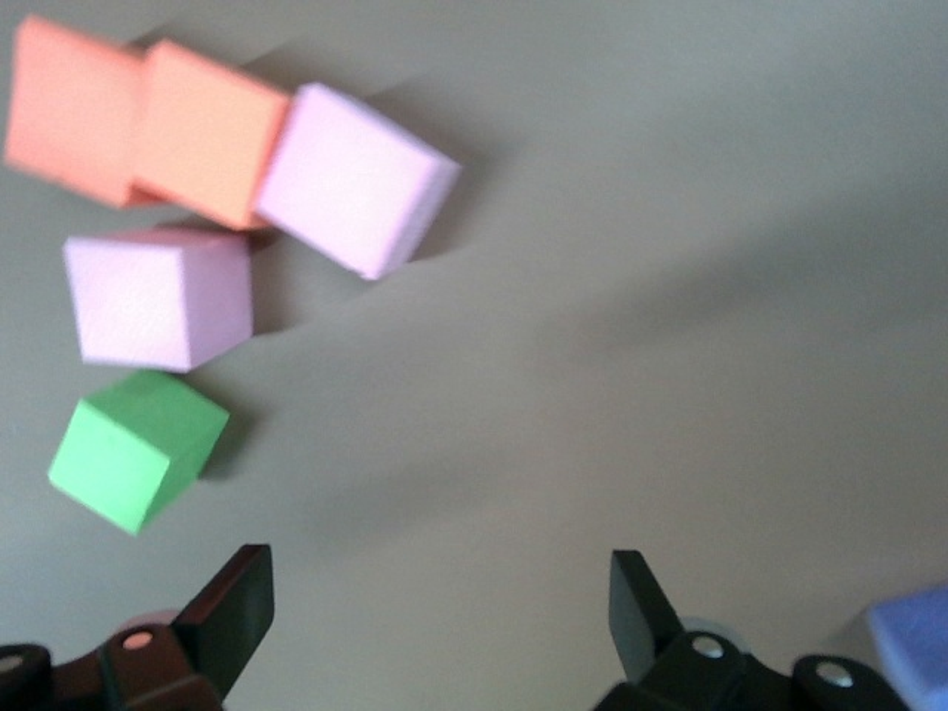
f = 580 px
Which way should I push the pink block seen at (159, 295) to get it farther from the blue block seen at (910, 625): left or right, from the camera's view?

left

To get the pink block seen at (159, 295) sliding toward the blue block seen at (910, 625), which side of it do I hit, right or left, camera view?

left

